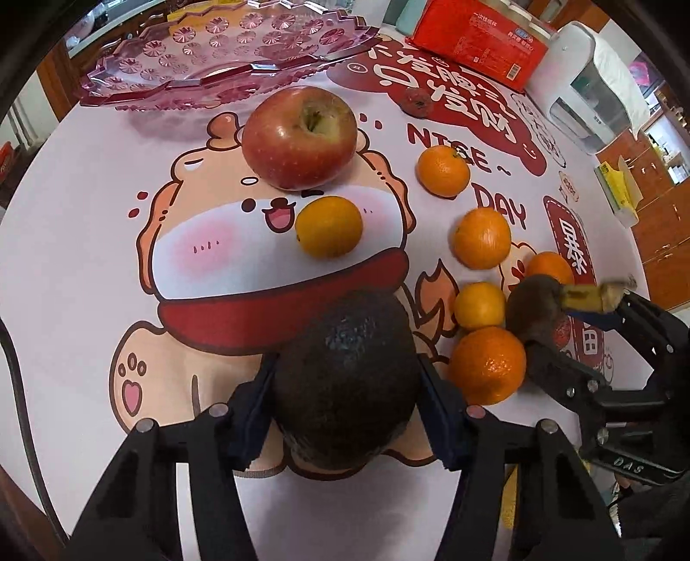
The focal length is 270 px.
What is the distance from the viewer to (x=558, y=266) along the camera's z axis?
15.4cm

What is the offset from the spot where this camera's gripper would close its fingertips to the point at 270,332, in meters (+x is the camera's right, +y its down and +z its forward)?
(-0.037, -0.015, 0.000)

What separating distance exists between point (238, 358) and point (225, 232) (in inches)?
2.82

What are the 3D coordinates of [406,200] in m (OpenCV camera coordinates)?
(0.044, -0.065, 0.175)

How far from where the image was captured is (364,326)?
94mm

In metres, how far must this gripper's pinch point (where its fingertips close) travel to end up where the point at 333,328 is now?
0.044

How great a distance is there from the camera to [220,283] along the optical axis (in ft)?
0.434

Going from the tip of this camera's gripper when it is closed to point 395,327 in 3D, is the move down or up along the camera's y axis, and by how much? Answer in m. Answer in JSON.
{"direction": "up", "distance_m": 0.022}

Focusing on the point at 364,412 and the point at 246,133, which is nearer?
the point at 364,412

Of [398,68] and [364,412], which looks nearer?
[364,412]

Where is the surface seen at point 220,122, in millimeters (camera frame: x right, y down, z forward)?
(-100, -138, 165)

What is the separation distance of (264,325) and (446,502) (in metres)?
0.157

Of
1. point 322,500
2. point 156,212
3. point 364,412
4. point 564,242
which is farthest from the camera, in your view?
point 564,242

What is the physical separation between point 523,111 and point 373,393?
0.551 meters

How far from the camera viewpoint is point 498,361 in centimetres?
11.4

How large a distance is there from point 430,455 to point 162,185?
24.3cm

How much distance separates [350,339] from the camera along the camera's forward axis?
3.50 inches

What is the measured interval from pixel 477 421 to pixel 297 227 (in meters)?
0.116

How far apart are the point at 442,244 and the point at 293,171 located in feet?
0.355

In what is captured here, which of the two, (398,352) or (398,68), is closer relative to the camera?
(398,352)

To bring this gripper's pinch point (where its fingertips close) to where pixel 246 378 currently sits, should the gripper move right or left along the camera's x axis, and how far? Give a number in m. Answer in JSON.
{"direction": "left", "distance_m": 0.048}

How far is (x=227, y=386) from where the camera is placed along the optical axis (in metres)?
0.118

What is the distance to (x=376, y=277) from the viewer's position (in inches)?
5.98

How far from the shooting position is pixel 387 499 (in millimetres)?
115

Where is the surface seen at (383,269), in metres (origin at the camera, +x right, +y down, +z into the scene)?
(0.024, -0.013, 0.154)

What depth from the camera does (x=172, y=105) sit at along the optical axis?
11.0 cm

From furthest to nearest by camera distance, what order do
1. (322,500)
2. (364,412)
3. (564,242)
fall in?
(564,242)
(322,500)
(364,412)
